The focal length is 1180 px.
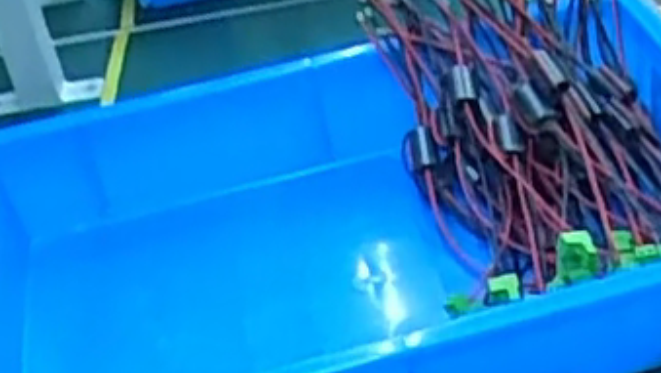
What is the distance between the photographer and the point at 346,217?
0.720 metres

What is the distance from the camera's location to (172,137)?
28.67 inches

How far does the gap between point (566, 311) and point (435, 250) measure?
6.21 inches

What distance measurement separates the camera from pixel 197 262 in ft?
2.334

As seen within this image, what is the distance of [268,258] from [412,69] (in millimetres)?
141

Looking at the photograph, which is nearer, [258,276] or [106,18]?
[258,276]

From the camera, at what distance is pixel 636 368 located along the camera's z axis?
22.06 inches

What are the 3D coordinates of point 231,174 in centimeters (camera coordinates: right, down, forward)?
(-6.0, -0.7, 74.1)

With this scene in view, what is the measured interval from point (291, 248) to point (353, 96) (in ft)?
0.324

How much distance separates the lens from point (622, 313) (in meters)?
0.526

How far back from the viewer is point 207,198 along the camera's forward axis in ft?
2.444

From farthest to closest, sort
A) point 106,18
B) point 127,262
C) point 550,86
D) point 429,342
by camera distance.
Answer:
point 106,18
point 127,262
point 550,86
point 429,342

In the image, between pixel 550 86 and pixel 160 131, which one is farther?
pixel 160 131

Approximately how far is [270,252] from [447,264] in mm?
114

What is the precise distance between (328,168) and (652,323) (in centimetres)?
26.4

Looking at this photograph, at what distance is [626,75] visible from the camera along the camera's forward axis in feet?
2.237

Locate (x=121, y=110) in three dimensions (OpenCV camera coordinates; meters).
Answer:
(-0.123, -0.045, 0.724)

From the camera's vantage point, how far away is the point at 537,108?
2.120ft

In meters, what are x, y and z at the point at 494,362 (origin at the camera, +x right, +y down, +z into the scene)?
(0.075, 0.080, 0.533)

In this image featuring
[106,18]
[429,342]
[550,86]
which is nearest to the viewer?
[429,342]

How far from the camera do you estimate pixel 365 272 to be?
26.16 inches

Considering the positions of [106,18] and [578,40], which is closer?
[578,40]

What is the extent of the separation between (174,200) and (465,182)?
18.4 cm
